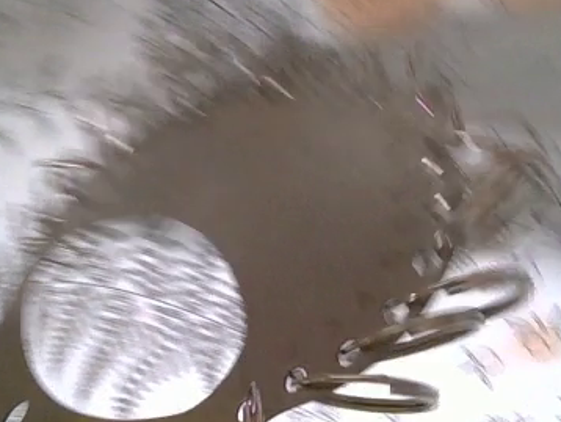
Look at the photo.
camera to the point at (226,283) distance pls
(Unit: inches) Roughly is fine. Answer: Approx. 8 inches
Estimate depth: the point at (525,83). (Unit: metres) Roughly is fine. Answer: Approx. 0.16 metres
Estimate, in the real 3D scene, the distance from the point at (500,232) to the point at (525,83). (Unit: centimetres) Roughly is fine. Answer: Approx. 4 centimetres
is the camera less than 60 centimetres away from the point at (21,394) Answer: Yes
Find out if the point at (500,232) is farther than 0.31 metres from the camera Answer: No
